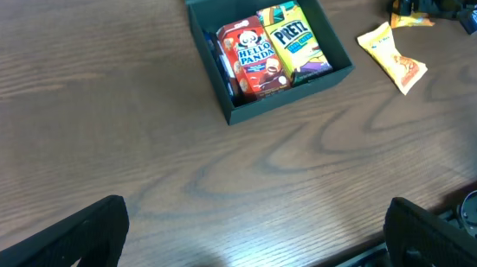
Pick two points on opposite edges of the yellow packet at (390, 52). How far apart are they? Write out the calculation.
Actual size ≈ 11.8 cm
Opposite edges: (372, 32), (416, 81)
Apparent size = √((416 - 372)² + (81 - 32)²) = 66 px
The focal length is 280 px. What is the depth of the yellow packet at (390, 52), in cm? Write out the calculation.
Distance = focal length × actual size / apparent size = 280 × 11.8 / 66 = 50.1 cm
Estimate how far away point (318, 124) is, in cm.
46.8
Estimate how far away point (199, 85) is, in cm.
46.3
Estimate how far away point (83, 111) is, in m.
0.429
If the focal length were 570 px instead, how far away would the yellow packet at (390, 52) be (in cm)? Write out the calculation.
Distance = focal length × actual size / apparent size = 570 × 11.8 / 66 = 101.9 cm
